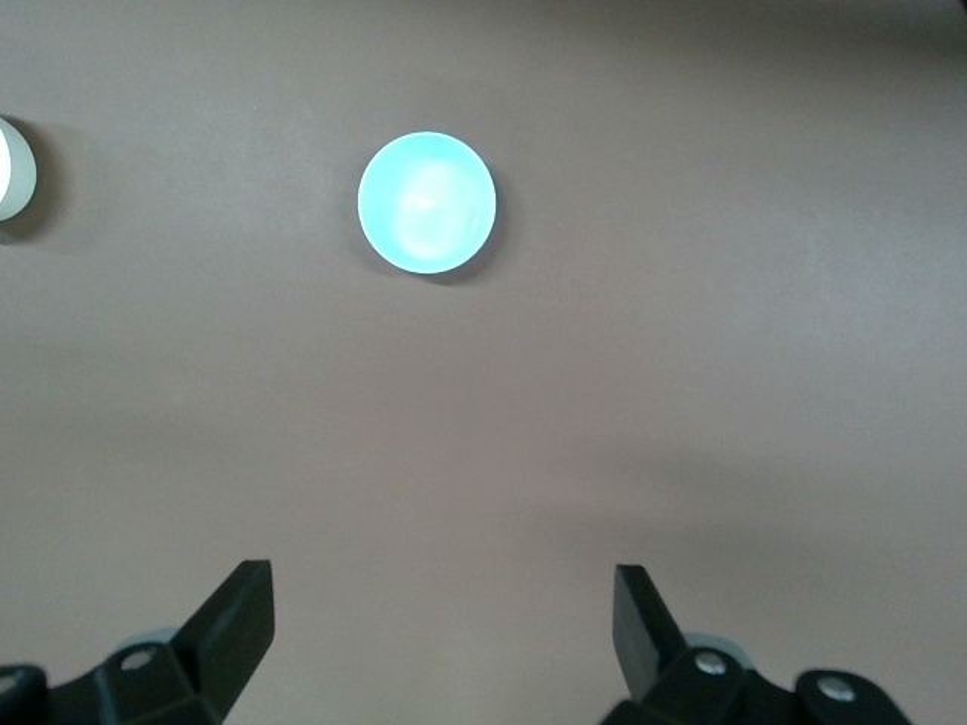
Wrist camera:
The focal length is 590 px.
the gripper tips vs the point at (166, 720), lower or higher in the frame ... higher
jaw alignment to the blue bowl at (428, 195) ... left 3.9 centimetres, then up 17.0 centimetres
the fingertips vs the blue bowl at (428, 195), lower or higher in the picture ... lower
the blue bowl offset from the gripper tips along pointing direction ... 39.0 centimetres
